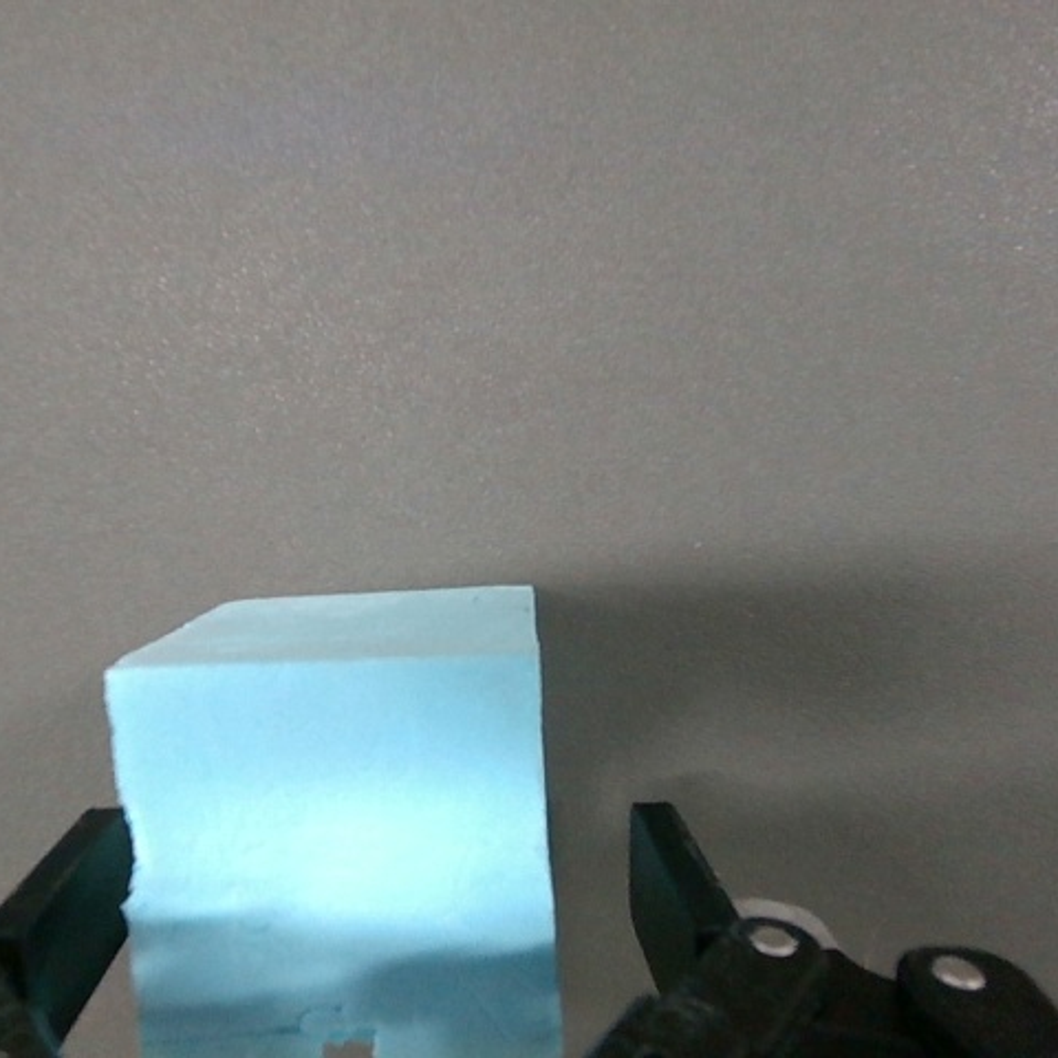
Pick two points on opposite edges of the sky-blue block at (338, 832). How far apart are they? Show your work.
True span ≈ 5.8 cm
Edge pixels: (135, 844), (544, 820)
Span in pixels = √((544 - 135)² + (844 - 820)²) = 410 px
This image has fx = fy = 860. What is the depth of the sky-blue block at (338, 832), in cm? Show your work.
Distance = focal length · true span / span in pixels = 860 · 5.8 / 410 = 12.2 cm
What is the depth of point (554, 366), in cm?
16.6
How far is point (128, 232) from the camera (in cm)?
16.9
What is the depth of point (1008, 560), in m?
0.163
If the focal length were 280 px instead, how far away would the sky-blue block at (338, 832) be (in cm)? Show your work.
Distance = focal length · true span / span in pixels = 280 · 5.8 / 410 = 4.0 cm
